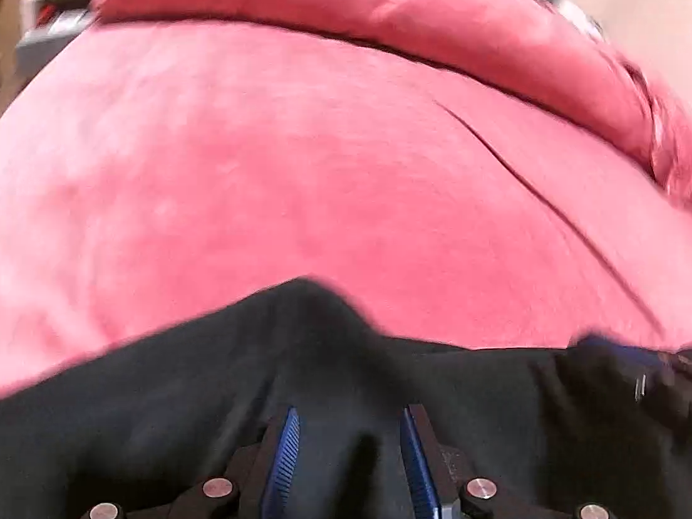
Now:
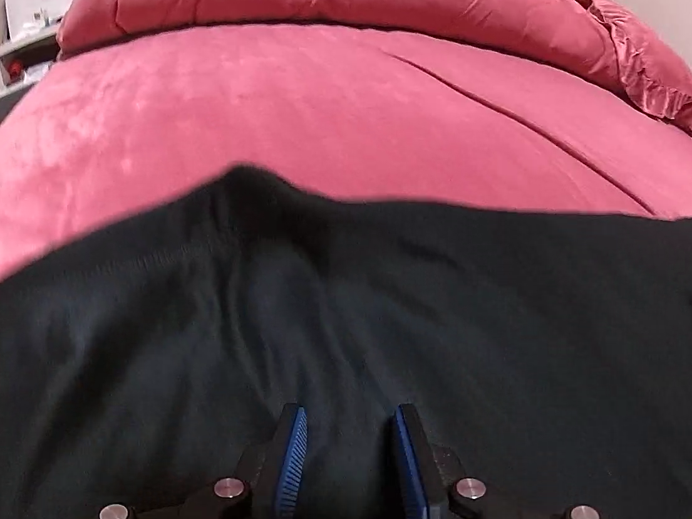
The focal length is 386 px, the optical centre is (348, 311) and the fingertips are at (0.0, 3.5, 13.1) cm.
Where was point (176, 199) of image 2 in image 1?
[230, 306]
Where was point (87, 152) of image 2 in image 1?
[116, 174]
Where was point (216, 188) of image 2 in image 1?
[273, 297]
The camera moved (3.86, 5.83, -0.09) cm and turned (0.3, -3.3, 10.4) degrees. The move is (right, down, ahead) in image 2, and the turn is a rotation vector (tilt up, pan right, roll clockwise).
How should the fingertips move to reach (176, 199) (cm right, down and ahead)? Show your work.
In image 1: (230, 306)
Lens distortion: too large to triangulate
Depth by eye ≈ 15.7 cm
Right of the camera ≈ -7.7 cm
Down from the camera ≈ -5.1 cm
From the fingertips = (right, down, depth) - fingertips = (-7.7, -5.1, 15.7) - (0.0, 3.5, 13.1) = (-7.7, -8.6, 2.6) cm
Is that point where the fingertips would close? no
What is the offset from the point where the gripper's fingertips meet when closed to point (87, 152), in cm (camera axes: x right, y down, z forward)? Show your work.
In image 1: (116, 174)
Lens distortion: too large to triangulate
Depth by eye ≈ 22.5 cm
Right of the camera ≈ -19.7 cm
Down from the camera ≈ -12.1 cm
From the fingertips = (right, down, depth) - fingertips = (-19.7, -12.1, 22.5) - (0.0, 3.5, 13.1) = (-19.7, -15.6, 9.4) cm
Is that point where the fingertips would close? no
